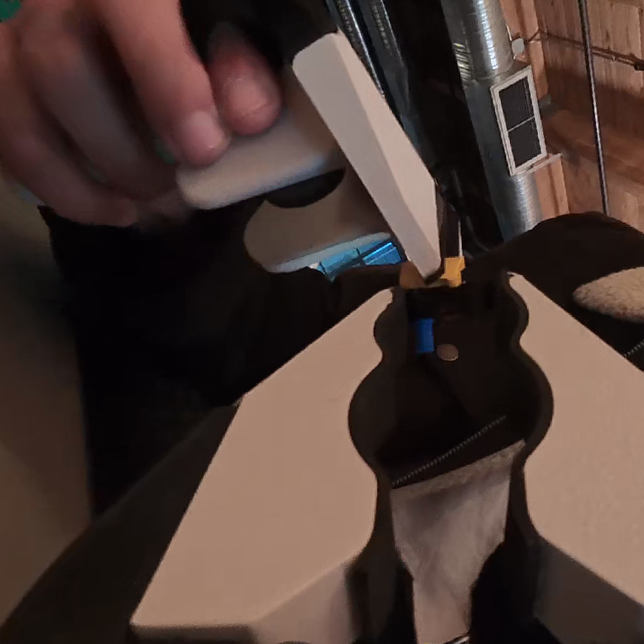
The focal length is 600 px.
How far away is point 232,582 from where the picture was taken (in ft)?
0.232

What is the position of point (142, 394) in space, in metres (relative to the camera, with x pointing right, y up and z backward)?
(-0.077, -0.034, -0.304)

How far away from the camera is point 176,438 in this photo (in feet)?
0.969

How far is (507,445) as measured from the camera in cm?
35.0

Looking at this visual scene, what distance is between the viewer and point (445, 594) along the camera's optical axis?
0.333 meters

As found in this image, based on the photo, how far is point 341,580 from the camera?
0.068 m

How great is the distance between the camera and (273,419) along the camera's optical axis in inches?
3.70

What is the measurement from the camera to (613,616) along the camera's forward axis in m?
0.059

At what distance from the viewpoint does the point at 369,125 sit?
14.8cm

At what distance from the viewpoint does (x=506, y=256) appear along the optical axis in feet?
1.479

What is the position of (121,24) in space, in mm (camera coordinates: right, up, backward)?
(-47, 75, -168)

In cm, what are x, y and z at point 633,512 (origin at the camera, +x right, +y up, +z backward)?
(4.0, -2.4, -6.8)

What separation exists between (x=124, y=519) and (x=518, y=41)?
5.050 metres
